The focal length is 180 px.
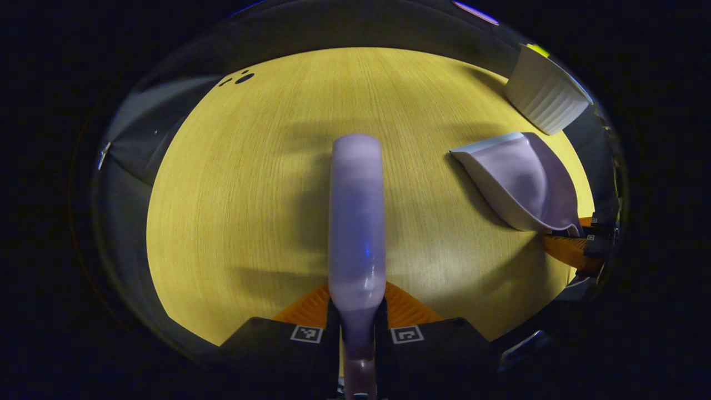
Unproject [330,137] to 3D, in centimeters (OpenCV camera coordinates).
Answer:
(-3.0, -8.9, 19.8)

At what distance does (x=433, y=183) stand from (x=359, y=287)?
141mm

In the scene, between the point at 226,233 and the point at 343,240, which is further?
the point at 226,233

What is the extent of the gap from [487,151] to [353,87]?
0.227 meters

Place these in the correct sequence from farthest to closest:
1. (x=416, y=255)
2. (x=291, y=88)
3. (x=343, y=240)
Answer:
(x=291, y=88) > (x=416, y=255) > (x=343, y=240)

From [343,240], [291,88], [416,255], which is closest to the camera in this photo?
[343,240]

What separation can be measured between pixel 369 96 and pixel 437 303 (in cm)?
31.5

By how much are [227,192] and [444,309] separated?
11.80 inches

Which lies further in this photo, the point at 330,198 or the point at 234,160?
the point at 234,160

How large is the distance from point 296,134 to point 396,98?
6.21 inches

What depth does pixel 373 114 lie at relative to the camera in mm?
207

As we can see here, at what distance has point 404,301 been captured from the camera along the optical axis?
0.100m

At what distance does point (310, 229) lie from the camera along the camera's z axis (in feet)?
0.550

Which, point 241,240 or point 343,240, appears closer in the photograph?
point 343,240

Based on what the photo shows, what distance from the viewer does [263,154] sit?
0.197 m

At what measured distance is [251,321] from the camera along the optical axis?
6.1 centimetres

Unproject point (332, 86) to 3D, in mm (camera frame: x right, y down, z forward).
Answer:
(-38, -216, 231)

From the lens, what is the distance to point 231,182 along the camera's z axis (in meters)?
0.188

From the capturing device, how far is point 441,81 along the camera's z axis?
234mm

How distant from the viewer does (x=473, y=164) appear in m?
0.159

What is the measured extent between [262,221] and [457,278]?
8.63 inches

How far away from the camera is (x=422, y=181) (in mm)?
179

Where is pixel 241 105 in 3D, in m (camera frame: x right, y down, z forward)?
(-0.216, -0.210, 0.237)
